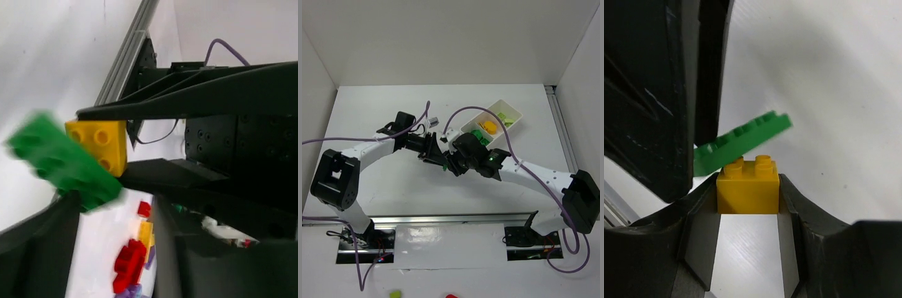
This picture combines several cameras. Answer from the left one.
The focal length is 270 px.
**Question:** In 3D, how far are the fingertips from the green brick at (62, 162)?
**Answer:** Around 3.4 centimeters, I'd say.

